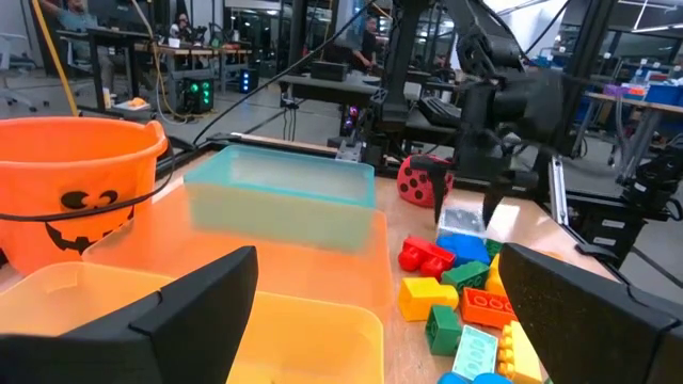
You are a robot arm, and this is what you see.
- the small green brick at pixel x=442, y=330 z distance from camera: 305 mm
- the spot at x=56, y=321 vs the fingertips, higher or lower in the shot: lower
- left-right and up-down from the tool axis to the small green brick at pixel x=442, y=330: 76 mm right, 160 mm down
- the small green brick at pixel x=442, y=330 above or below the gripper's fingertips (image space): below
